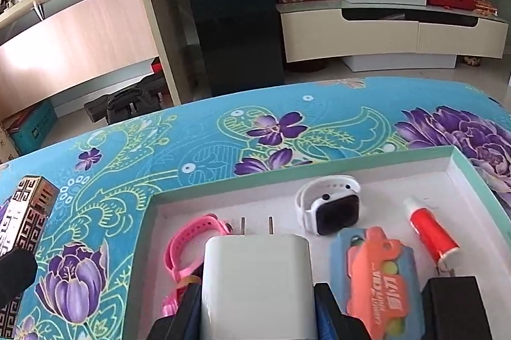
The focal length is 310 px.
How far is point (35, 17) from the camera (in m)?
1.069
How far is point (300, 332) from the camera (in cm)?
9.7
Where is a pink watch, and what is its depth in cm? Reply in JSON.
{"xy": [206, 223], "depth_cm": 26.0}
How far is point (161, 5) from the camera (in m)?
0.863
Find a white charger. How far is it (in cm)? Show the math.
Position in the image: (257, 278)
Edge pixels: (202, 293), (313, 293)
Span in pixels = 313 - 202 = 111 px
Actual span: about 3.9 cm
Distance = focal length * actual span / span in pixels = 310 * 3.9 / 111 = 10.9 cm
